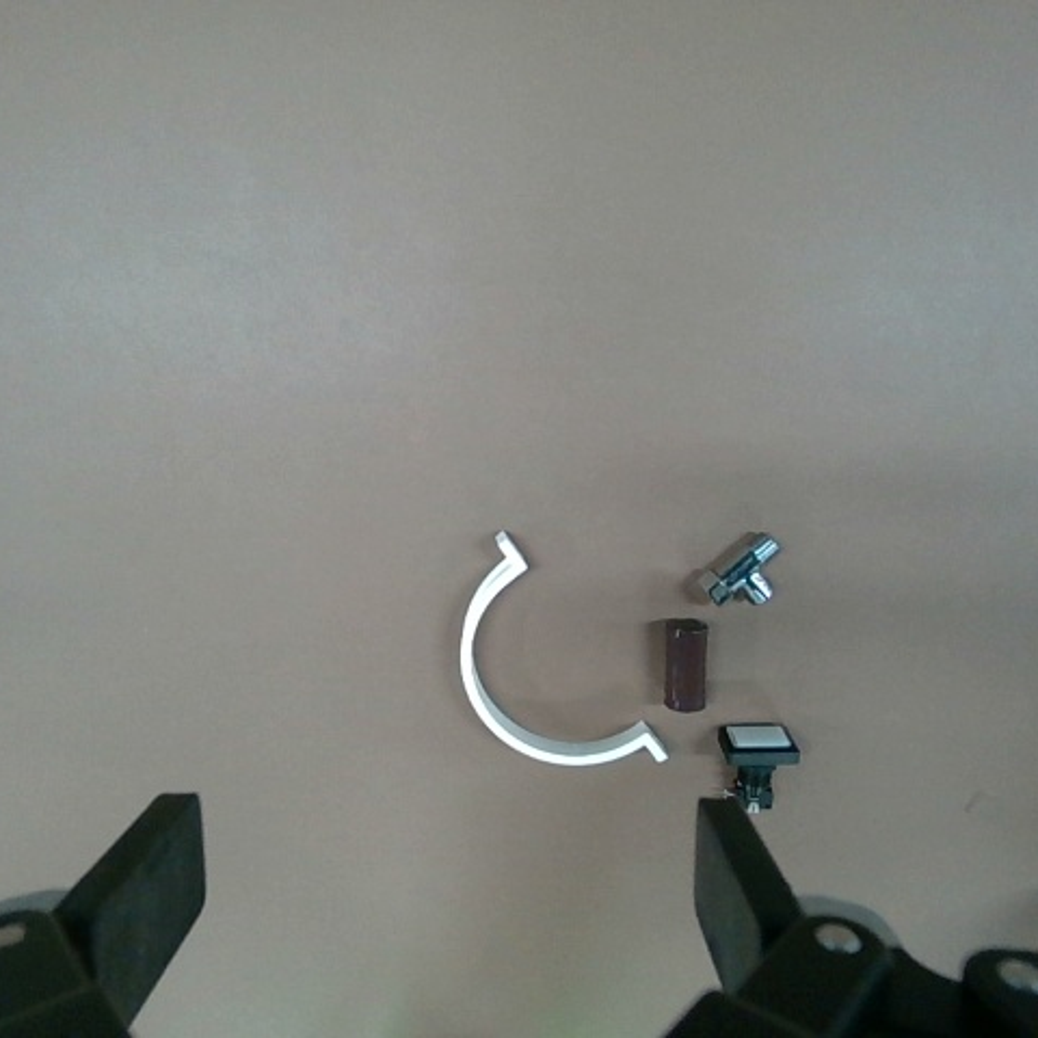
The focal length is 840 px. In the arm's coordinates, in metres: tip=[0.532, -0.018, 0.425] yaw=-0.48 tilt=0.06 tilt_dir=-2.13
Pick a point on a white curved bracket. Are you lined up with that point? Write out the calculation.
White curved bracket: pixel (511, 567)
Spot straight below the gripper: (490, 527)
Error right in the picture: about 0.013 m
Error up in the picture: about -0.026 m
Picture right, in the arm's axes = (cos(yaw), sin(yaw)) = (cos(-0.48), sin(-0.48)) = (0.887, -0.462)
Picture up, in the arm's axes = (-sin(yaw), cos(yaw)) = (0.462, 0.887)
Move = error right * picture right + error up * picture up = 0.013 * (0.887, -0.462) + (-0.026) * (0.462, 0.887) = (0.000, -0.029) m
Goal = tip + move = (0.532, -0.018) + (0.000, -0.029) = (0.532, -0.047) m
Length of the move = sqrt(0.000^2 + (-0.029)^2) = 0.029 m
Lined up (within 0.02 m)? 0.029 >= 0.02, so no
